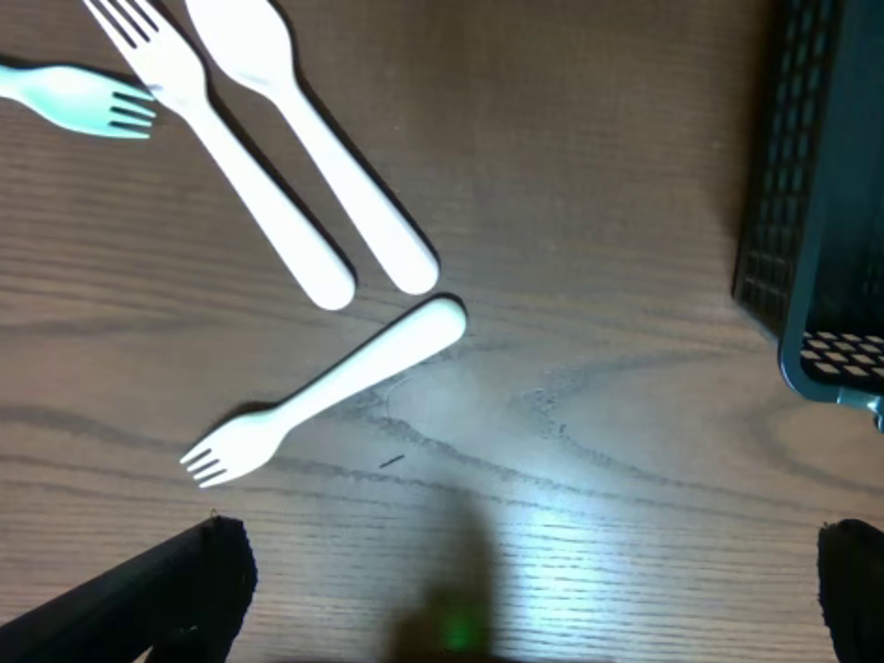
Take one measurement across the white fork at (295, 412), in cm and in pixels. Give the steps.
Actual span ~ 15.8 cm
Edge pixels: (193, 474), (462, 312)
Span in pixels = sqrt((462 - 193)**2 + (474 - 312)**2) = 314 px
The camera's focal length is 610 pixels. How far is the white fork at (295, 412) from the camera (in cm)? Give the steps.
Distance = focal length * actual span / span in pixels = 610 * 15.8 / 314 = 30.7 cm
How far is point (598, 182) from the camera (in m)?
0.28
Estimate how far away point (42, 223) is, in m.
0.27
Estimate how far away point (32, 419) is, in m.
0.29
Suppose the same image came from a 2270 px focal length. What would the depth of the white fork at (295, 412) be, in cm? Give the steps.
Distance = focal length * actual span / span in pixels = 2270 * 15.8 / 314 = 114.2 cm
